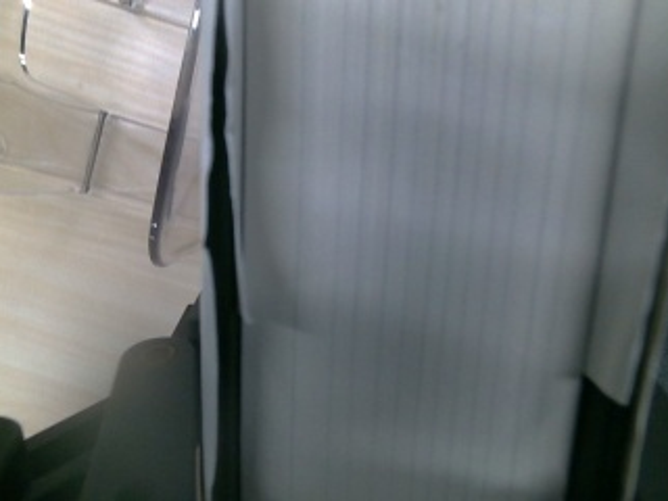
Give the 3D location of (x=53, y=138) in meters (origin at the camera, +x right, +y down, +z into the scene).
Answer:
(-0.155, -0.062, 0.240)

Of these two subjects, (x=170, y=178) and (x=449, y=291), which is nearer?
(x=449, y=291)

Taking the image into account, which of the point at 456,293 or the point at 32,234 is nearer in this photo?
the point at 456,293

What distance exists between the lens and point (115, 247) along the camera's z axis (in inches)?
9.86

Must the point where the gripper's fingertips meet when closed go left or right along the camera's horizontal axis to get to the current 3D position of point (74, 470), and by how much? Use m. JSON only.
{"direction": "left", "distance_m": 0.037}

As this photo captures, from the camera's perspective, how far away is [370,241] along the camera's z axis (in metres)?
0.064

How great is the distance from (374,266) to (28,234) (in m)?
0.258

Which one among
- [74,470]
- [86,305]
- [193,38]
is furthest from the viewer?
[86,305]

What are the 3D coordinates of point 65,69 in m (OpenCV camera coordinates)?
(-0.145, -0.097, 0.234)

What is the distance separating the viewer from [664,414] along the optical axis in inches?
2.54

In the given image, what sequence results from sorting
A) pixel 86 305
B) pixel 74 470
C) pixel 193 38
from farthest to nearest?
pixel 86 305
pixel 193 38
pixel 74 470

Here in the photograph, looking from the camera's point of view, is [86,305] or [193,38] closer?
[193,38]

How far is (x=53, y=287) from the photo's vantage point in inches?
9.99

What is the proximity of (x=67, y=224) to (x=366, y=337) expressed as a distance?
9.49 inches

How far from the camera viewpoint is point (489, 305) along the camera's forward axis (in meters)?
0.065

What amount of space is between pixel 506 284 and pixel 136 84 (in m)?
0.235

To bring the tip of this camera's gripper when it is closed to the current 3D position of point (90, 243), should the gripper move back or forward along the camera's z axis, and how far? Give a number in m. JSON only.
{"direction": "forward", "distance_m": 0.137}

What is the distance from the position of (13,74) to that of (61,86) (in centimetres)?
2.7

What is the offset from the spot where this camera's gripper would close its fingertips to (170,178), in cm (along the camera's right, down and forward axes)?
(-9.2, -4.6, 13.2)

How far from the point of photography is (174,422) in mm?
59

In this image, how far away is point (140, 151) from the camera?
24.2 centimetres

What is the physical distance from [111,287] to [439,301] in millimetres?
238

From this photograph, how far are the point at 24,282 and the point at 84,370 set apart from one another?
0.205 feet

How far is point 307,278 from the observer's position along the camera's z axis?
6.5 cm

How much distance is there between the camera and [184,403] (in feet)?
0.206

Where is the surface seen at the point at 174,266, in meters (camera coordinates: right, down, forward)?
(-0.091, 0.009, 0.253)

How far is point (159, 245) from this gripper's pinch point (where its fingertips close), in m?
0.171
